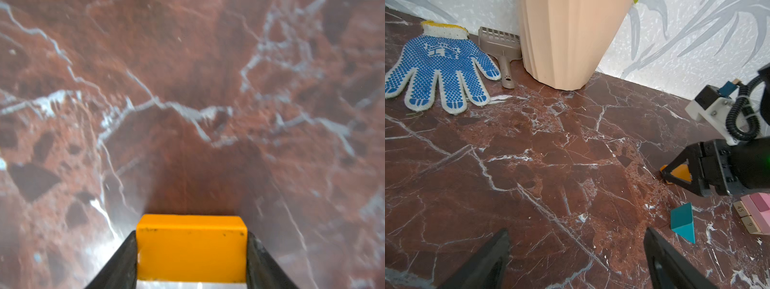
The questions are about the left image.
Query: the camera and the orange block at pixel (191, 252) less than 2 in apart?
[1] No
[2] Yes
Result: 1
Query: Tell me how far into the scene the surface at (230, 183) sits, measured from the camera.
[1] 8.1 in
[2] 16.6 in
[3] 1.9 in
[4] 3.9 in
Result: 4
Query: The surface at (8, 42) is how far from the camera?
[1] 1.7 in
[2] 3.7 in
Result: 2
Query: Find the distance between the surface at (110, 147) and the camera.
[1] 3.8 in
[2] 0.4 in
[3] 1.9 in
[4] 0.9 in
Result: 1
Query: How far into the scene is the surface at (126, 68), counting from the camera?
[1] 8.0 in
[2] 17.2 in
[3] 3.7 in
[4] 1.7 in
Result: 3
Query: What's the depth to the surface at (81, 211)?
[1] 0.4 in
[2] 1.9 in
[3] 0.9 in
[4] 3.9 in
Result: 4
